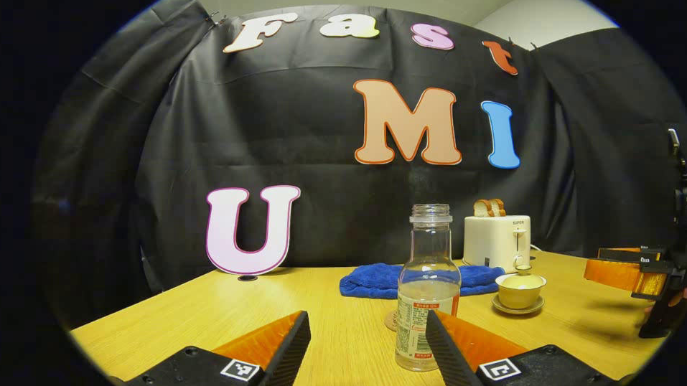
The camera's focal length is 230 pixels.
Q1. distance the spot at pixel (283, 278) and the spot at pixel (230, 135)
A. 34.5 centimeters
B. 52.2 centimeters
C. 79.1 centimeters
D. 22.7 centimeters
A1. B.

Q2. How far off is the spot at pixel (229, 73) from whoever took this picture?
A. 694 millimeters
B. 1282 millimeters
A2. A.

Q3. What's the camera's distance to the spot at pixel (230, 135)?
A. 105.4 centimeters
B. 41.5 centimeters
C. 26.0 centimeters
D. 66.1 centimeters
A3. D.

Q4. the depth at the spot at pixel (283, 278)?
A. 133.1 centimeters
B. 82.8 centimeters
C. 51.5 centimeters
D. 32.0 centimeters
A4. C.

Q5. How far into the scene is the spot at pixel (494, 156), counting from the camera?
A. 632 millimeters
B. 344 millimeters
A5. A.

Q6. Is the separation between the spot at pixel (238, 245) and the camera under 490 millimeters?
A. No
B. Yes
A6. A.

